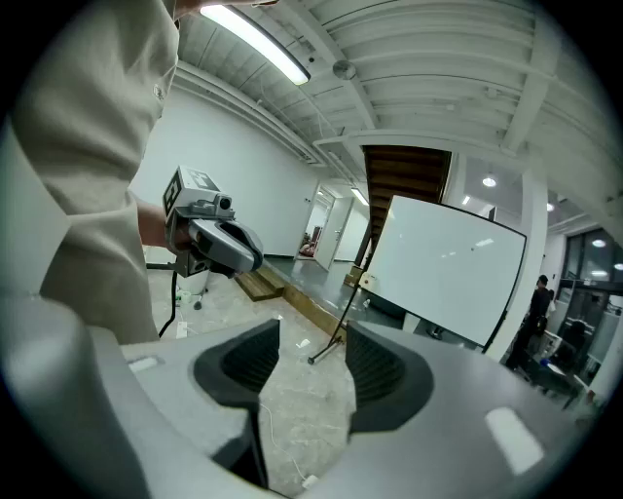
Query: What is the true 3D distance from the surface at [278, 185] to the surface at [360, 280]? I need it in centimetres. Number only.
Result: 231.5
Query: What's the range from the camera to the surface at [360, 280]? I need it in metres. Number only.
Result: 1.167
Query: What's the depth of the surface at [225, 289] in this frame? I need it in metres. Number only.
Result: 1.859
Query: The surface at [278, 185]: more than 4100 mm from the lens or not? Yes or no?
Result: No
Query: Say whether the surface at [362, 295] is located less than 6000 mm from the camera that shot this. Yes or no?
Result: Yes
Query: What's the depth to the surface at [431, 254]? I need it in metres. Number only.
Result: 0.929
